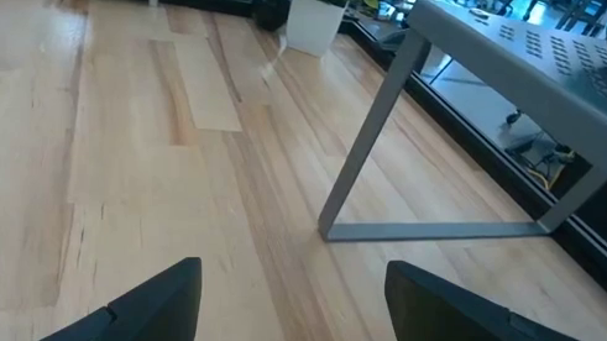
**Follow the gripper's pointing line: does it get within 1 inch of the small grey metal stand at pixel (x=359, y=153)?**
nope

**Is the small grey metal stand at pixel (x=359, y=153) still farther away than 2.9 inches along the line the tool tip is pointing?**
yep

